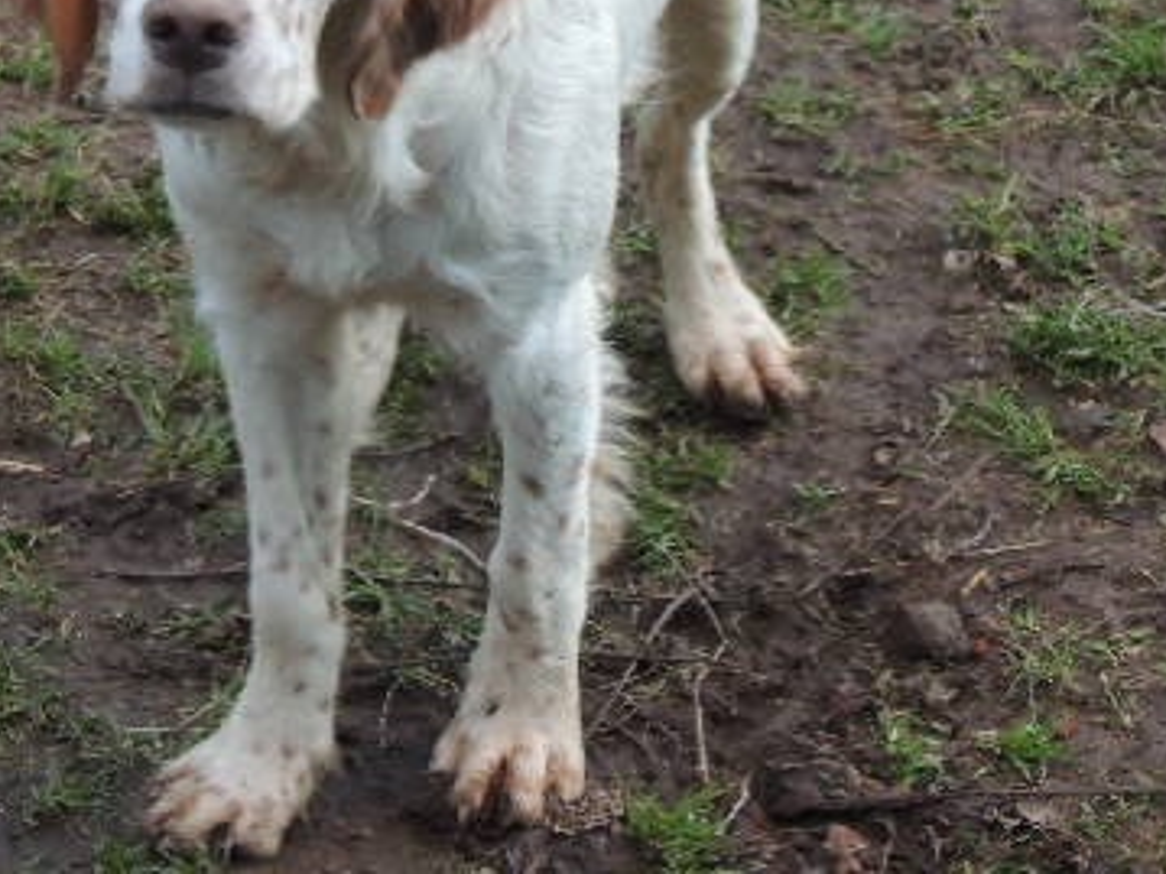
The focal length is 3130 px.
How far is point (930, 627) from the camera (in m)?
3.86
